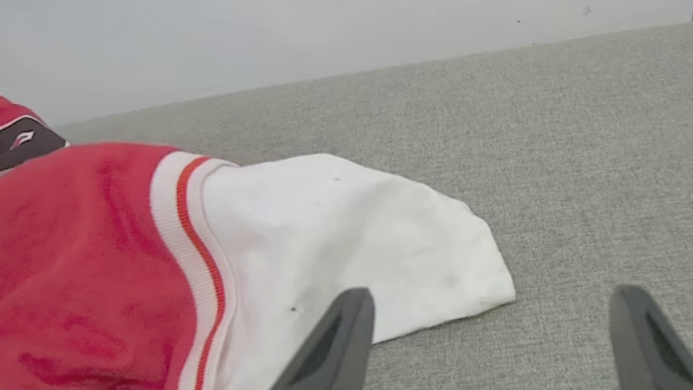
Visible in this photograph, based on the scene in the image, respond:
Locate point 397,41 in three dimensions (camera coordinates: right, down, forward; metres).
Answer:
(0.047, -0.141, 0.550)

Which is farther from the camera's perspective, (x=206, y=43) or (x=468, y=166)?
(x=206, y=43)

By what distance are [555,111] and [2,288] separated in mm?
243

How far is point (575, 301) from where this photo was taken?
0.20 metres

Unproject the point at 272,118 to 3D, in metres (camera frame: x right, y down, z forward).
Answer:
(-0.041, -0.044, 0.363)

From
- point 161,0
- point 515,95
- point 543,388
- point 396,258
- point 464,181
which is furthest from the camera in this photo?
point 161,0

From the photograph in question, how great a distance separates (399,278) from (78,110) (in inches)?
19.85

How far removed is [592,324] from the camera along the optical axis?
0.616 feet

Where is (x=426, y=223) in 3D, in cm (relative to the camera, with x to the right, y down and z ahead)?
(2.9, 1.0, 21.3)

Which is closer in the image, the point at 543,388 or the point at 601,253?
the point at 543,388

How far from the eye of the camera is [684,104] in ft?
0.90

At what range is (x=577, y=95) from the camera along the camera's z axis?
303mm

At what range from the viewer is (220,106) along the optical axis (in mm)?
401

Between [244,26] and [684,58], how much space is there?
379 mm

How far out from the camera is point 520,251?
221mm

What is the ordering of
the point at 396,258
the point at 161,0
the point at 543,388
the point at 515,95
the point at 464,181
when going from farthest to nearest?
the point at 161,0 → the point at 515,95 → the point at 464,181 → the point at 396,258 → the point at 543,388

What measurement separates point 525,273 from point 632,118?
118mm

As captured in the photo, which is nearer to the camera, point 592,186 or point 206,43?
point 592,186

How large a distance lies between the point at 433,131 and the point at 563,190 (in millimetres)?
85

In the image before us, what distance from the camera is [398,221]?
0.21 m

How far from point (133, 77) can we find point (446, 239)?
0.46 meters

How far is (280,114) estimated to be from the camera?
367mm

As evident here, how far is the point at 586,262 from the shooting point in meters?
0.21
